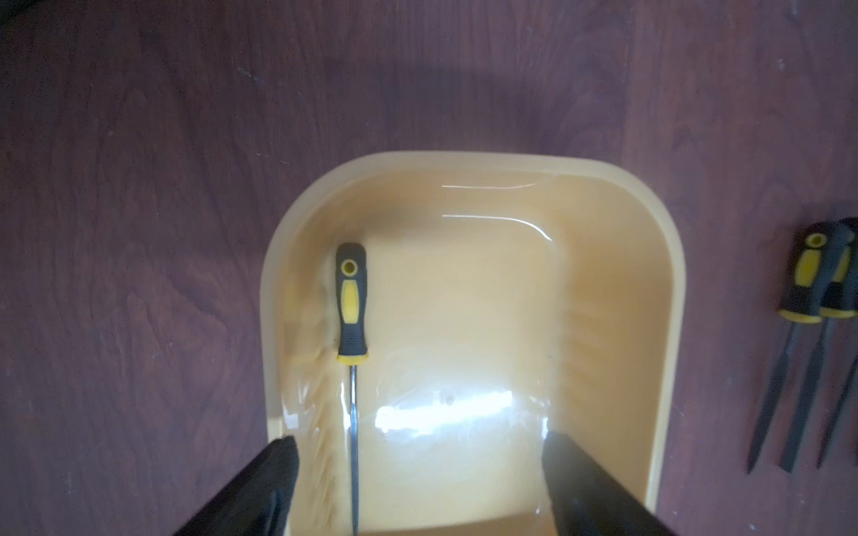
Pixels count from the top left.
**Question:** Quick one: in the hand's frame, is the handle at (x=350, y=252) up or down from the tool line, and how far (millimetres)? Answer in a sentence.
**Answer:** The TCP, moving up or down in the gripper's own frame to center on the handle at (x=350, y=252), needs to go 28 mm up.

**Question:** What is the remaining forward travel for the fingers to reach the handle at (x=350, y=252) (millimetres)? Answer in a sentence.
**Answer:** The approach depth from the fingertips to the handle at (x=350, y=252) is about 83 mm.

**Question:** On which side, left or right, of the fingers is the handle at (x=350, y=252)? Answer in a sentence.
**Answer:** With the gripper as reference, the handle at (x=350, y=252) sits to the left.

